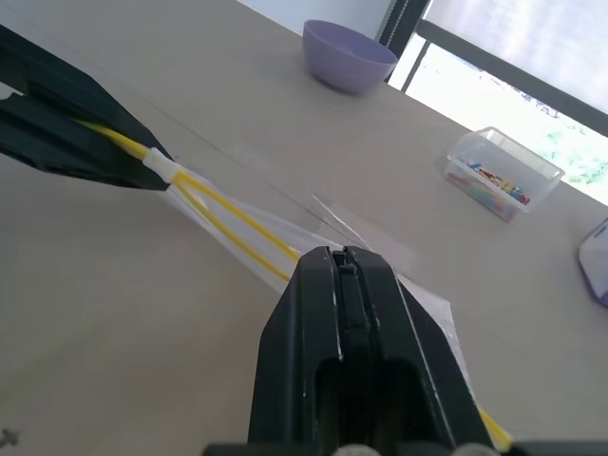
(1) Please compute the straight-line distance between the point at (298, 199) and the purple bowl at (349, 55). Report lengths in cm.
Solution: 24.8 cm or so.
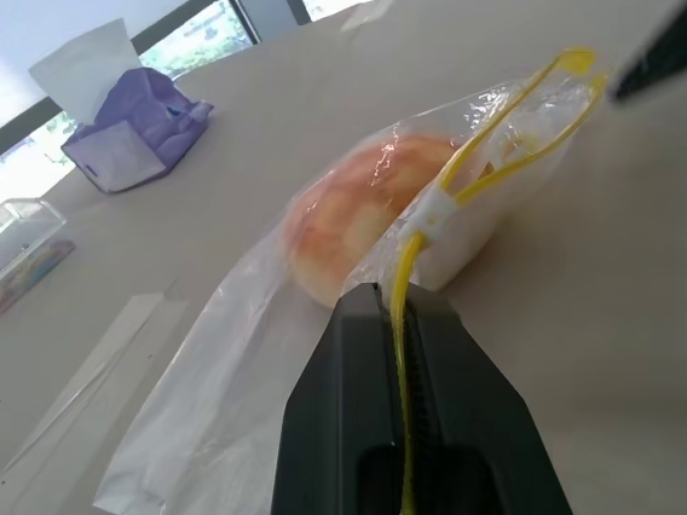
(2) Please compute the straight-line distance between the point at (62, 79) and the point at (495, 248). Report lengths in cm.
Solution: 40.4 cm or so.
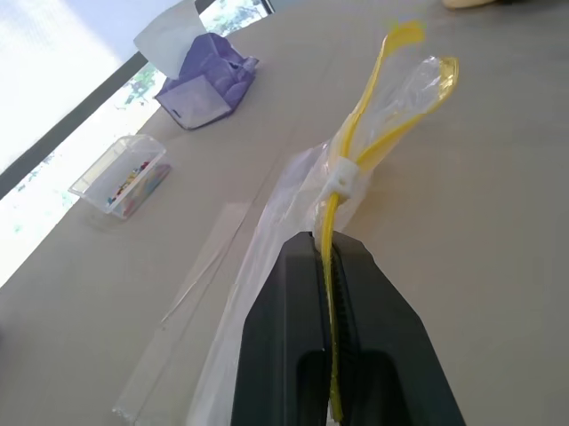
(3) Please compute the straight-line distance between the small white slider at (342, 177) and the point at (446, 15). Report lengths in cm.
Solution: 31.7 cm or so.
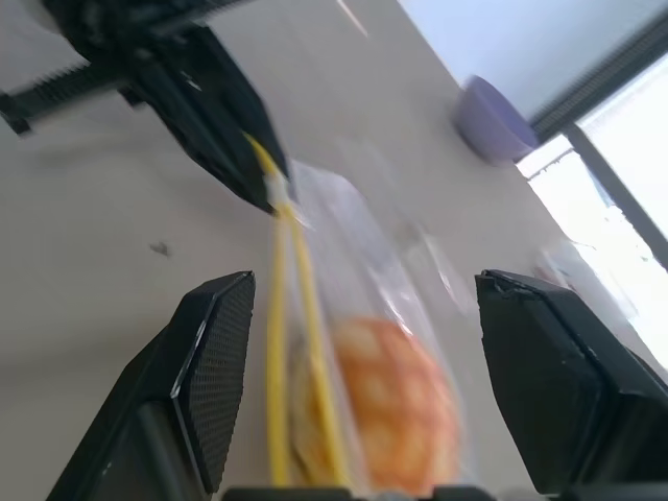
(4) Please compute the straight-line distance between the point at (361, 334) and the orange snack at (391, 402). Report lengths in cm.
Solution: 3.3 cm or so.
